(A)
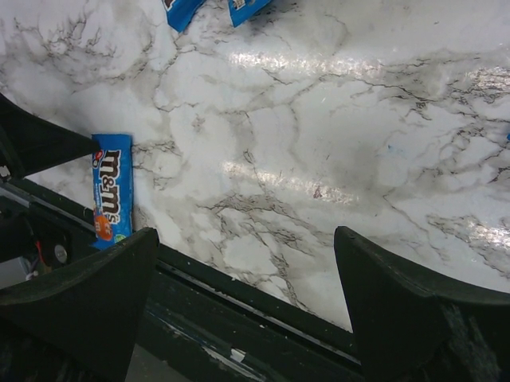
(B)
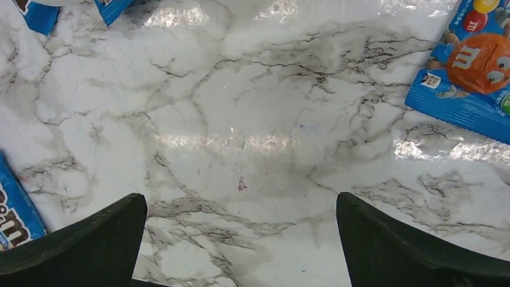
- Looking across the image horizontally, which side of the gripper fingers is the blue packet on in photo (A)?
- Left
